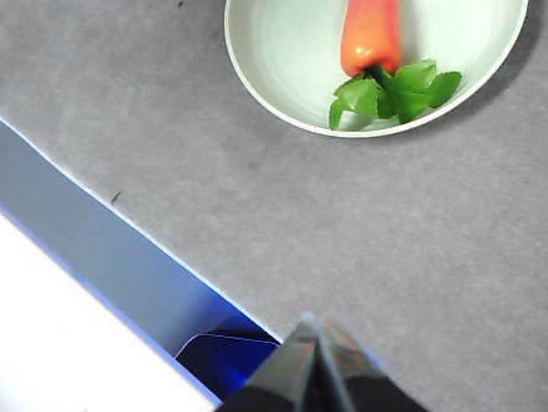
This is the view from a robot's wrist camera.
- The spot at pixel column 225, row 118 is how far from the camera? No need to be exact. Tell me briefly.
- Roughly 41 centimetres.
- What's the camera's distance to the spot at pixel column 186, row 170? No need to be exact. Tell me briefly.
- 40 centimetres.
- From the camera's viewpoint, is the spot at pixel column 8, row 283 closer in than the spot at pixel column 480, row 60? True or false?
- False
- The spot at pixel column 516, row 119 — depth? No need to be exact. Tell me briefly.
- That's 35 centimetres.
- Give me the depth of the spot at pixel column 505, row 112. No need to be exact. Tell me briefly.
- Close to 35 centimetres.
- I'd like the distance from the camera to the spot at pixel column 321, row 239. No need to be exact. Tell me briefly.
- About 36 centimetres from the camera.
